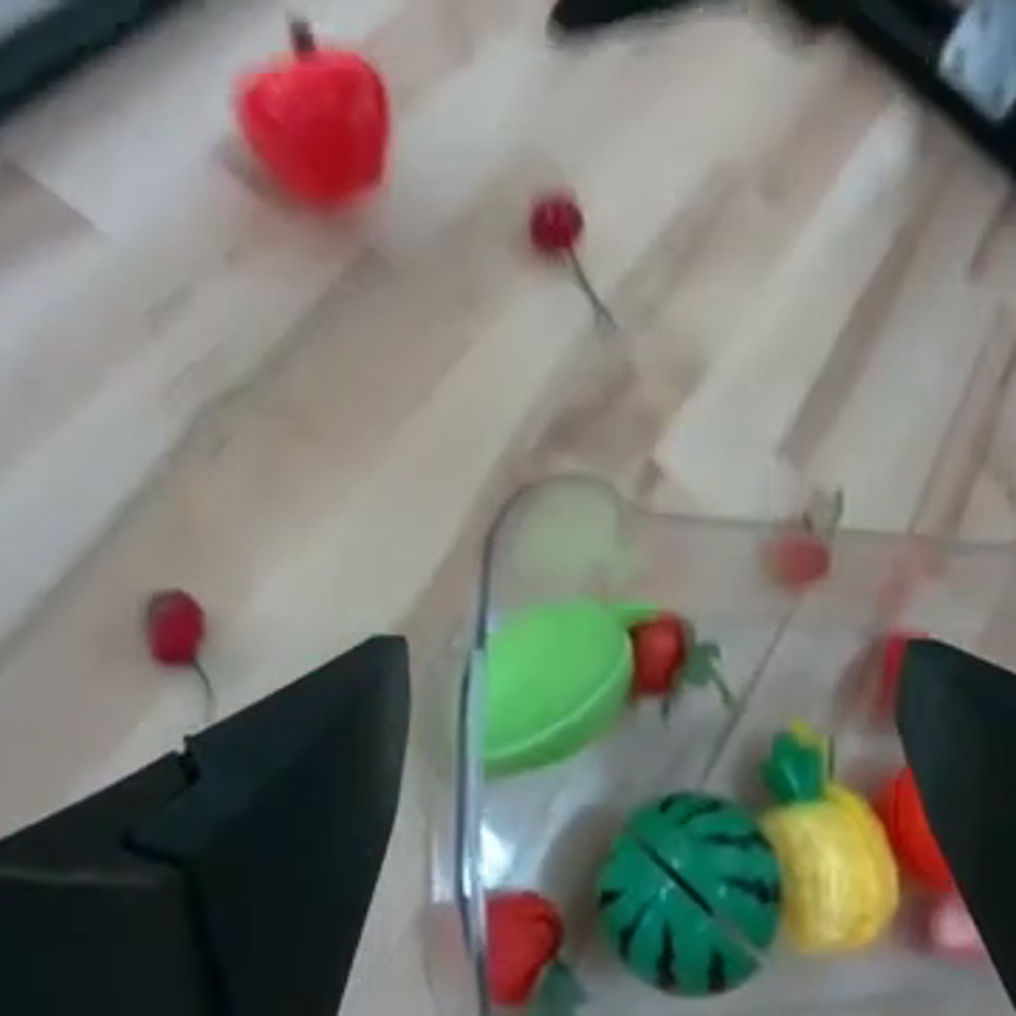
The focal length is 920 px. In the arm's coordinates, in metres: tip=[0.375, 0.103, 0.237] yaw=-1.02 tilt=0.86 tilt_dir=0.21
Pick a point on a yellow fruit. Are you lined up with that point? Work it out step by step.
Yellow fruit: at (828, 865)
Spot straight below the gripper: (361, 856)
Error right in the picture ~ 0.152 m
Error up in the picture ~ -0.002 m
Picture right, in the arm's axes = (cos(yaw), sin(yaw)) = (cos(-1.02), sin(-1.02)) = (0.523, -0.852)
Picture up, in the arm's axes = (-sin(yaw), cos(yaw)) = (0.852, 0.523)
Move = error right * picture right + error up * picture up = 0.152 * (0.523, -0.852) + (-0.002) * (0.852, 0.523) = (0.078, -0.131) m
Goal = tip + move = (0.375, 0.103) + (0.078, -0.131) = (0.453, -0.028) m
Distance to move = sqrt(0.078**2 + (-0.131)**2) = 0.152 m
Lined up (within 0.02 m)? 0.152 >= 0.02, so no
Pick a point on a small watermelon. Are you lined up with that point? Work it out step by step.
Small watermelon: at (692, 890)
Spot straight below the gripper: (361, 856)
Error right in the picture ~ 0.091 m
Error up in the picture ~ -0.012 m
Picture right, in the arm's axes = (cos(yaw), sin(yaw)) = (cos(-1.02), sin(-1.02)) = (0.523, -0.852)
Picture up, in the arm's axes = (-sin(yaw), cos(yaw)) = (0.852, 0.523)
Move = error right * picture right + error up * picture up = 0.091 * (0.523, -0.852) + (-0.012) * (0.852, 0.523) = (0.037, -0.084) m
Goal = tip + move = (0.375, 0.103) + (0.037, -0.084) = (0.412, 0.019) m
Distance to move = sqrt(0.037**2 + (-0.084)**2) = 0.092 m
Lined up (within 0.02 m)? 0.092 >= 0.02, so no
